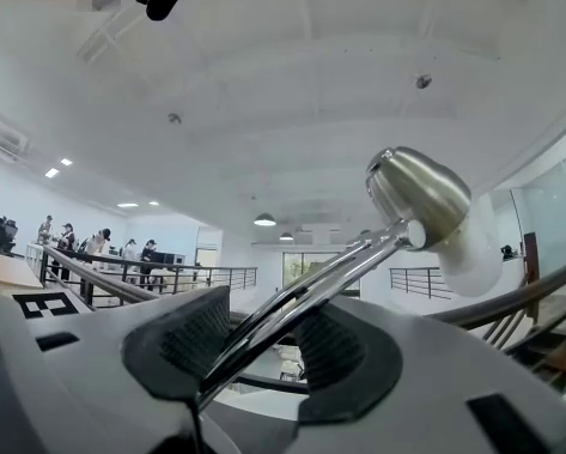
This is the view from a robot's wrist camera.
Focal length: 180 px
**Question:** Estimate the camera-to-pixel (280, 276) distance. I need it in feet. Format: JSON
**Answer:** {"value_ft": 25.5}

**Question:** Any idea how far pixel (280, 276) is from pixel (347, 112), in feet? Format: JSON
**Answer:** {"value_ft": 21.6}

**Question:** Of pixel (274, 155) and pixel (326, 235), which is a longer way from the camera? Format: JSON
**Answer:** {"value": "pixel (326, 235)"}

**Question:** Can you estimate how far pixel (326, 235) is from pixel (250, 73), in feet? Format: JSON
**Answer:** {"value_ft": 20.2}

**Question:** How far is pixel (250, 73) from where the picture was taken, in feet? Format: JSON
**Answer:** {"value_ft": 6.6}

